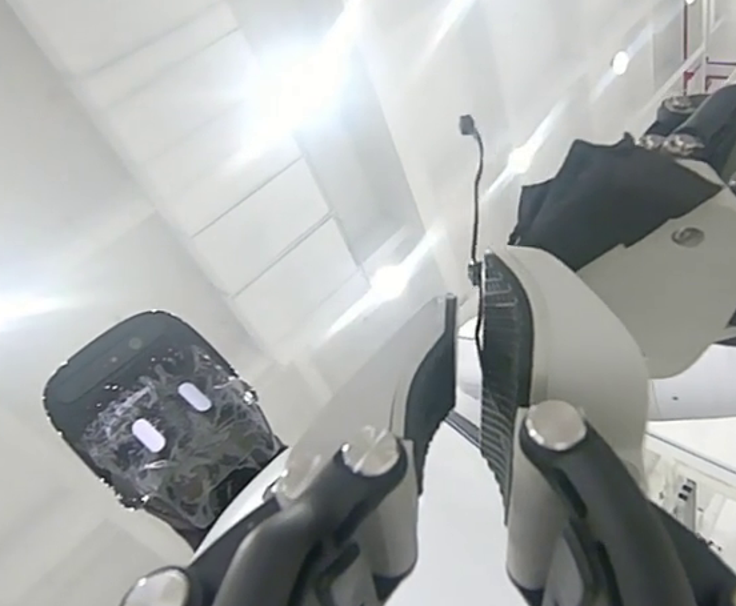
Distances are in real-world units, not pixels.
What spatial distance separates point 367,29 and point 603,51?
3015 millimetres

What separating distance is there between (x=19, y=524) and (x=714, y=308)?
5.437 metres

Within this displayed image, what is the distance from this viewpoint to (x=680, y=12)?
663.1cm

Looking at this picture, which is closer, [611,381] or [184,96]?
[611,381]

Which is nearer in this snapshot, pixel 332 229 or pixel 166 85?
pixel 166 85

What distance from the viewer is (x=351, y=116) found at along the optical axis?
5307mm

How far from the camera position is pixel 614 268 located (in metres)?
0.125

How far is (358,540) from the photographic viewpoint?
79mm

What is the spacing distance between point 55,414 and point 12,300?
424.6 centimetres

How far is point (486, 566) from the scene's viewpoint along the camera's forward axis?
1.207ft

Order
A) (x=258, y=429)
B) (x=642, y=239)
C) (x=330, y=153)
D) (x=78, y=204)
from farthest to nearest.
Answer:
(x=330, y=153), (x=78, y=204), (x=258, y=429), (x=642, y=239)

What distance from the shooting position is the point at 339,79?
5.143 metres

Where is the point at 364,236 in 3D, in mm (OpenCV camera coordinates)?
(29, -654, 5822)

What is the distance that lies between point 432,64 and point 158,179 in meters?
2.516

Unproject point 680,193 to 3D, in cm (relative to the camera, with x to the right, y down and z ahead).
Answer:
(6.7, -2.3, 11.7)

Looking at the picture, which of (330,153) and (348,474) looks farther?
(330,153)

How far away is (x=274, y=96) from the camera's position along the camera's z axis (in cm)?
479.5

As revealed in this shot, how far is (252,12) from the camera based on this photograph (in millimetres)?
4674

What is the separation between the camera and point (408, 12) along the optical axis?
4.972m

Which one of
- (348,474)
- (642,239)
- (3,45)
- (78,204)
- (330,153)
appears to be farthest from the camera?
(330,153)

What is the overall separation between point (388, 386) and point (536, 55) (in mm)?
6483

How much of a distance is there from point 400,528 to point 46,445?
5.156 metres

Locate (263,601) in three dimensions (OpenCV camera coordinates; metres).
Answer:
(-0.010, 0.032, 0.067)
